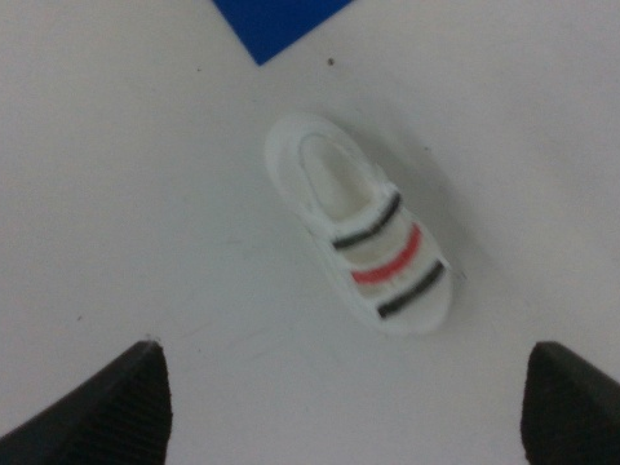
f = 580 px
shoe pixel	(361, 240)
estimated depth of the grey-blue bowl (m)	not in view
